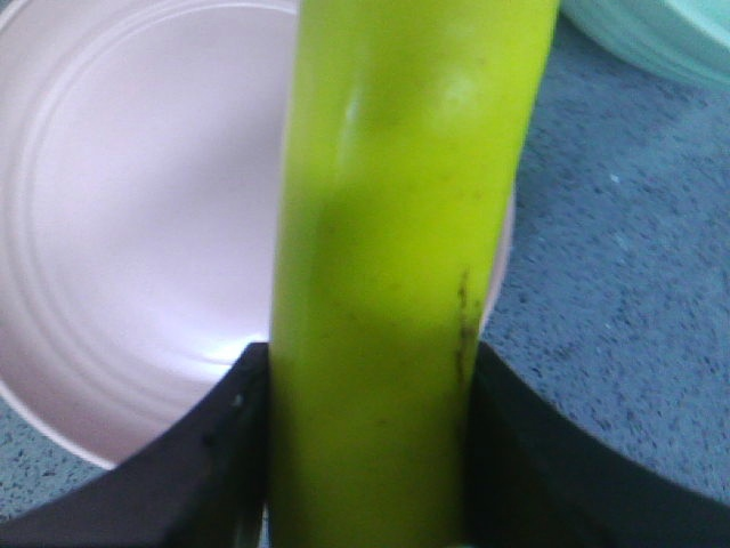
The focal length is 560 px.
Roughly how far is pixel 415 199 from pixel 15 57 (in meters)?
0.17

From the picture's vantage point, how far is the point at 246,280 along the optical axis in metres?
0.22

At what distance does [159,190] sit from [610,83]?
184 millimetres

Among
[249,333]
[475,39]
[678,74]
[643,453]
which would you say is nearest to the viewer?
[475,39]

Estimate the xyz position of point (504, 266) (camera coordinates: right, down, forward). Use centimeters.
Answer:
(5.2, 0.6, 21.0)

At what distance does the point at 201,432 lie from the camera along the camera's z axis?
7.8cm

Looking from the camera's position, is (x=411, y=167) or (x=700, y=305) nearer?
(x=411, y=167)

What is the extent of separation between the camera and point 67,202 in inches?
8.15

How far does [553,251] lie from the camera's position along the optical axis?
0.23 meters

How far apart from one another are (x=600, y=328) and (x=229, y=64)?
0.18 meters

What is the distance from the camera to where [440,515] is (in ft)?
0.31

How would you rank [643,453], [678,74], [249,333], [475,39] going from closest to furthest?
[475,39] → [678,74] → [249,333] → [643,453]

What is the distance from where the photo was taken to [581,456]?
72mm

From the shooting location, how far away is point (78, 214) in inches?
8.18

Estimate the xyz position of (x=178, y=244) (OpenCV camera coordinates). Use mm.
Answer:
(-70, -2, 212)

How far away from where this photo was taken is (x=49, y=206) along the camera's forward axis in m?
0.21

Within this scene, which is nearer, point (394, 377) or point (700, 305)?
point (394, 377)

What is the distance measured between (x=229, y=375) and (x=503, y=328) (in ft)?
0.51

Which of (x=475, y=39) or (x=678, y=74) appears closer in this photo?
(x=475, y=39)

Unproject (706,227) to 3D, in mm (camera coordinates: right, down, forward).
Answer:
(143, -10, 238)

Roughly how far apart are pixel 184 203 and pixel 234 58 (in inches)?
2.25

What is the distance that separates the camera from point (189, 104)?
0.21m

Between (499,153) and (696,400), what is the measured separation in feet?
0.68
